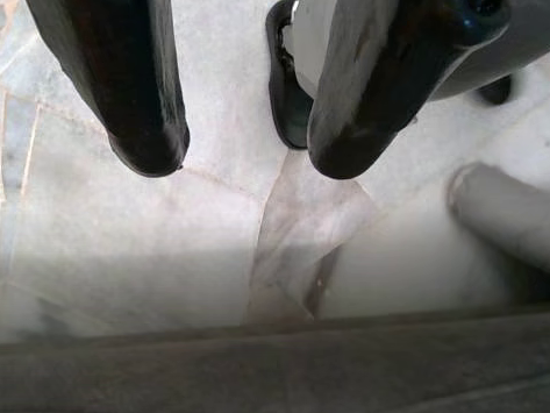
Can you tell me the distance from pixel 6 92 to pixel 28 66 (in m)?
0.04

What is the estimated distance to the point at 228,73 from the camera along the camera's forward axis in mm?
604

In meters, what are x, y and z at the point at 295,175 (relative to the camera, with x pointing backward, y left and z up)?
(-0.624, -0.028, 0.043)

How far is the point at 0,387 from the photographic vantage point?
284 millimetres

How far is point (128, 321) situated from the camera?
60.7 cm

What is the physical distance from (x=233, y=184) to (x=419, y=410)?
0.40 m

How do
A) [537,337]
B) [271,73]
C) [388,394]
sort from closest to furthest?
[388,394] < [537,337] < [271,73]

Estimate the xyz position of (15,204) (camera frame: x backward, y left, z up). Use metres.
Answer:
(-0.585, 0.342, 0.003)

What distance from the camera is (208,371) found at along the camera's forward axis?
301mm

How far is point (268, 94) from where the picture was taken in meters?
0.61

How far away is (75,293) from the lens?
598 mm

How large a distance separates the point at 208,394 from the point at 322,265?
37.3 cm

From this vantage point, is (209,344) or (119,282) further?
(119,282)

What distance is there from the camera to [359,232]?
0.64 m

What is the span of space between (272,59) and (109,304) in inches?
15.19

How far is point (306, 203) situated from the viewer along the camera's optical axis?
62.8cm

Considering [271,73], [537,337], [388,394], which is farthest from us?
[271,73]

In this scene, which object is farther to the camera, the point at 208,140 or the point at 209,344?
the point at 208,140

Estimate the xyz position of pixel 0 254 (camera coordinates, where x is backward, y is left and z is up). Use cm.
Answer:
(-58.6, 36.3, -6.3)

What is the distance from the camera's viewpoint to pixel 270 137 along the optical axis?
2.024 feet

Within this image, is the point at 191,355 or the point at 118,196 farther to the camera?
the point at 118,196

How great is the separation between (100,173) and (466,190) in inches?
18.93

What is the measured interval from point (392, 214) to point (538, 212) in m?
0.17
